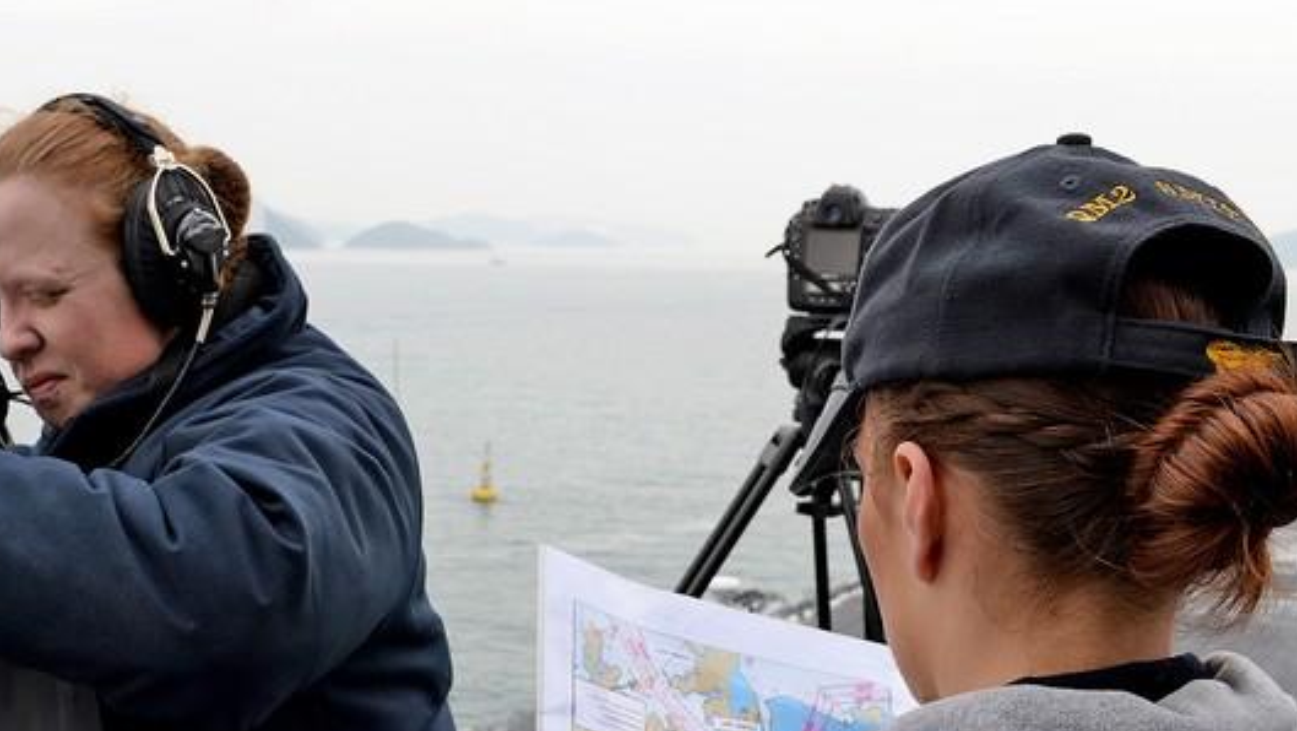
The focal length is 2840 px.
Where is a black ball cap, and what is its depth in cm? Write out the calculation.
Location: (1053, 285)
Endpoints: (851, 315), (1268, 251)
Size in pixels = √((1268 − 851)² + (315 − 251)²) = 422 px
Actual size ≈ 23.6 cm
Distance = focal length × actual size / size in pixels = 2840 × 23.6 / 422 = 158.8 cm
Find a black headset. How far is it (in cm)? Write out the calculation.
Location: (165, 224)
Endpoints: (104, 96), (204, 337)
Size in pixels = √((204 − 104)² + (337 − 96)²) = 261 px
Actual size ≈ 20.3 cm
Distance = focal length × actual size / size in pixels = 2840 × 20.3 / 261 = 220.9 cm
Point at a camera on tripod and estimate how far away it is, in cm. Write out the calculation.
Location: (822, 285)
Endpoints: (800, 418), (842, 182)
Size in pixels = √((842 − 800)² + (418 − 182)²) = 240 px
Actual size ≈ 26.7 cm
Distance = focal length × actual size / size in pixels = 2840 × 26.7 / 240 = 315.9 cm
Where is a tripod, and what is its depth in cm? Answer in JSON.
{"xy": [729, 531], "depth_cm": 295.1}
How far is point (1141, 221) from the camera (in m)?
1.57
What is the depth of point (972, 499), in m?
1.60
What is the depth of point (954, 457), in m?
1.59
